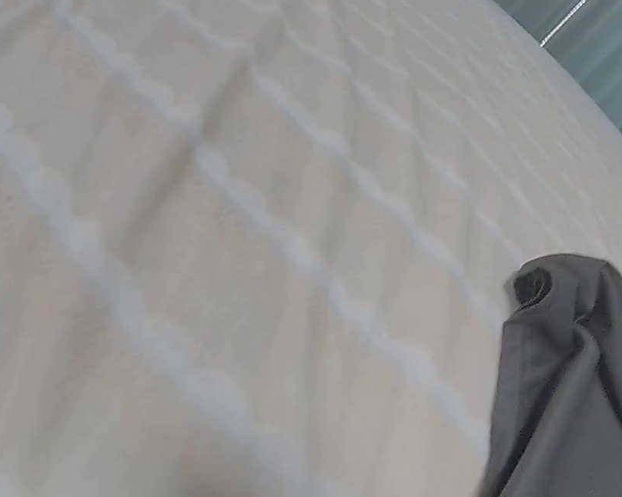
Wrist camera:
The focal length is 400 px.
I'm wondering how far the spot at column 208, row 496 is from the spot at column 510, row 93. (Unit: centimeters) 58.2 centimeters
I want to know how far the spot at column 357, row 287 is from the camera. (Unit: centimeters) 19.4 centimeters
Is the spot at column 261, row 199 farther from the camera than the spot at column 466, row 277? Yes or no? No
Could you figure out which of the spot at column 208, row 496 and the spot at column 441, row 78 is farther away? The spot at column 441, row 78
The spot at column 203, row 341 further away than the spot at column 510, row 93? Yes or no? No
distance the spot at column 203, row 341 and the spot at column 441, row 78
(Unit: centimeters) 37.8 centimeters
